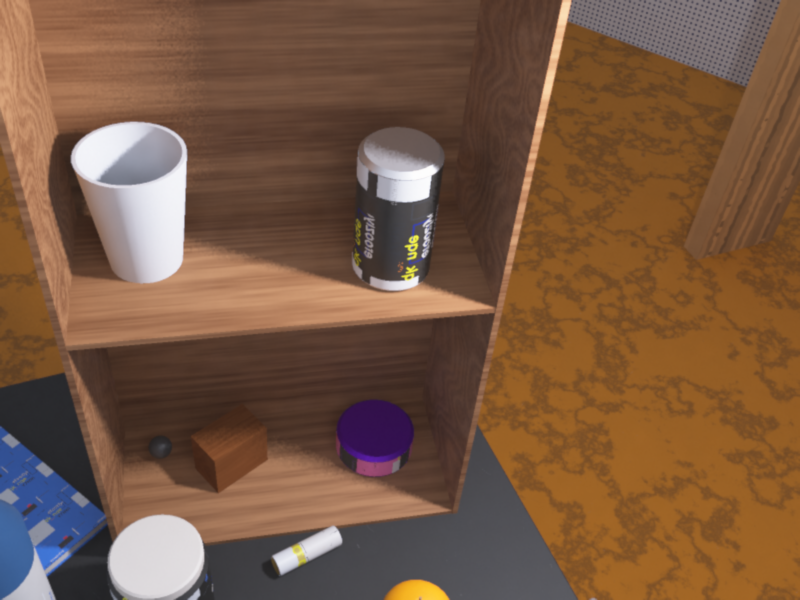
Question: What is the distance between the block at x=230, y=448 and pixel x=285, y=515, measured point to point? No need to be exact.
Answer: approx. 9 cm

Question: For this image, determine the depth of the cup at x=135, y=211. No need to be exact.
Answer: approx. 67 cm

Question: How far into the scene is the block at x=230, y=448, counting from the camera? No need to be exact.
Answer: approx. 93 cm

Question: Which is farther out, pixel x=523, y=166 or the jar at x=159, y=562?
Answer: the jar at x=159, y=562

